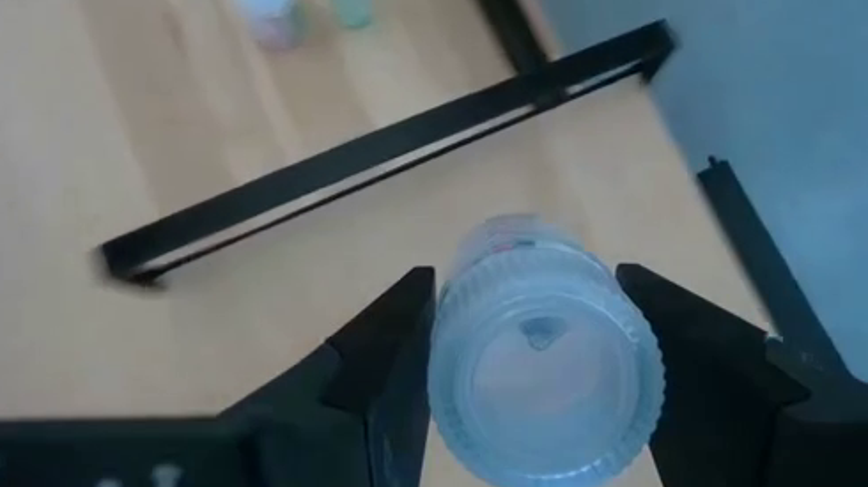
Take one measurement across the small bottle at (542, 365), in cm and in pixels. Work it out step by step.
True size ≈ 3.4 cm
Opposite edges: (477, 475), (603, 264)
Size in the image = √((603 − 477)² + (475 − 264)²) = 246 px
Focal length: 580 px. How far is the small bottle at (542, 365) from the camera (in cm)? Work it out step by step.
Depth = focal length × true size / size in the image = 580 × 3.4 / 246 = 8.0 cm
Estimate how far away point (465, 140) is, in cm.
22.5
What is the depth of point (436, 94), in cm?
38.2
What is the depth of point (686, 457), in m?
0.08
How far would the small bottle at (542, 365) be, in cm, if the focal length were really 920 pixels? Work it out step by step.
Depth = focal length × true size / size in the image = 920 × 3.4 / 246 = 12.7 cm
